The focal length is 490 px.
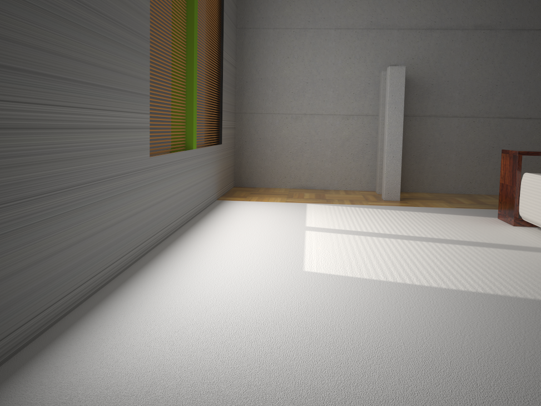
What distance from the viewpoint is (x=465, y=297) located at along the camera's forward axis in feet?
8.82

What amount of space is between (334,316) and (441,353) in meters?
0.53

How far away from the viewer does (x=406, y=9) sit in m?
6.73

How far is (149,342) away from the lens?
2.06 m

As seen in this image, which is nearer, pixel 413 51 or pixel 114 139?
pixel 114 139

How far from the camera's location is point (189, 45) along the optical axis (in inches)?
176

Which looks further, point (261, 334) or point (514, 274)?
point (514, 274)

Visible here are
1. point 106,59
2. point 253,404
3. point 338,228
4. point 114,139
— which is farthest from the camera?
point 338,228

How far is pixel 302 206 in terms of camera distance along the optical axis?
18.5 ft

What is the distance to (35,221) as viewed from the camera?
2005 millimetres

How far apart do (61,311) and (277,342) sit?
1.00 meters

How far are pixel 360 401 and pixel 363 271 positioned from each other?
1.52 metres

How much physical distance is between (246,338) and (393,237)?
2302 millimetres

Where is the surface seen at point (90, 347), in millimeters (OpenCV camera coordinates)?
(-714, 573, 1999)

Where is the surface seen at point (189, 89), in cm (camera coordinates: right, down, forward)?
(-76, -106, 455)

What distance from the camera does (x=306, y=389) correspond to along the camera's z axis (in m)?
1.73

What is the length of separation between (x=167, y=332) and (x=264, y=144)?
17.1 ft

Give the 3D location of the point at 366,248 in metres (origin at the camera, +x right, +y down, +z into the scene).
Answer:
(0.72, 0.34, 3.72)

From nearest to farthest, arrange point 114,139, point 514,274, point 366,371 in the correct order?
point 366,371, point 114,139, point 514,274

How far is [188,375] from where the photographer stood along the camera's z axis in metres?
1.81

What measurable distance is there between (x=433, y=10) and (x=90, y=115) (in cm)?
577

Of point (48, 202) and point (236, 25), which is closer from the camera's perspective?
point (48, 202)

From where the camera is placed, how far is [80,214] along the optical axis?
239cm
